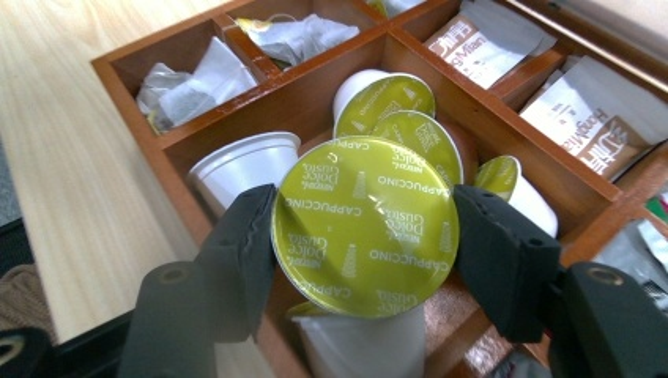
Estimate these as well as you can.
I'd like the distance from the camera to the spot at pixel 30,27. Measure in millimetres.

Estimated at 256 mm.

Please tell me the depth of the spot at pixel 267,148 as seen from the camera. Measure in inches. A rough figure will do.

Maybe 6 in.

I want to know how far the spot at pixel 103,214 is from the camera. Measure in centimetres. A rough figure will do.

Maybe 18 cm.

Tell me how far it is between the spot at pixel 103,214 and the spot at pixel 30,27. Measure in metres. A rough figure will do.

About 0.19 m, straight-line.

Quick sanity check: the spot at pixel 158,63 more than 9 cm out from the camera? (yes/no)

yes

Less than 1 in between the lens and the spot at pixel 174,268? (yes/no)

no

